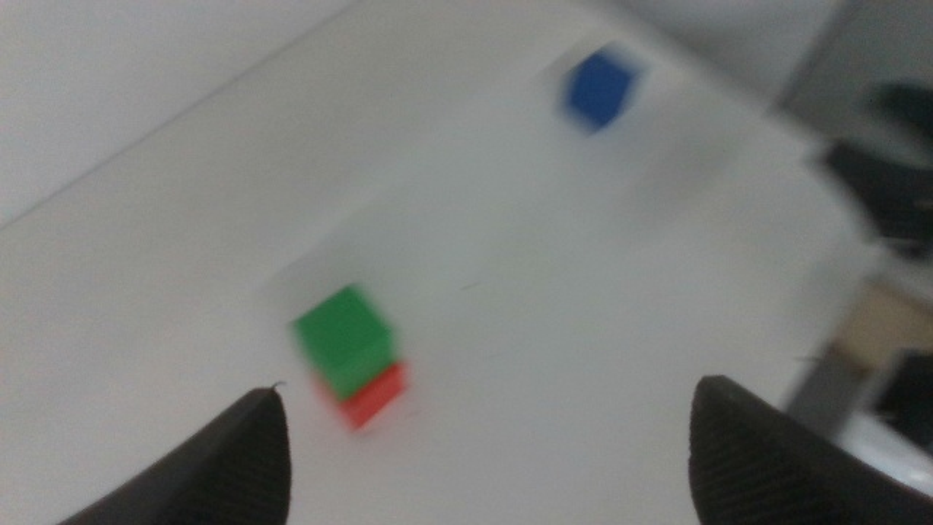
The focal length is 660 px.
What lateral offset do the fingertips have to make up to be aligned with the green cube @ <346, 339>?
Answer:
Maybe 3.2 in to the left.
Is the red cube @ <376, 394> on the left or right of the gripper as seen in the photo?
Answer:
I'm going with left.
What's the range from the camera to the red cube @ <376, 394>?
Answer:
Maybe 19.0 in.
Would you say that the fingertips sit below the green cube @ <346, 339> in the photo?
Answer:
Yes.
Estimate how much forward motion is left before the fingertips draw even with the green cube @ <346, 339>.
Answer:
Around 11.0 in to go.
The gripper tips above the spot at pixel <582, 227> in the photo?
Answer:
No.
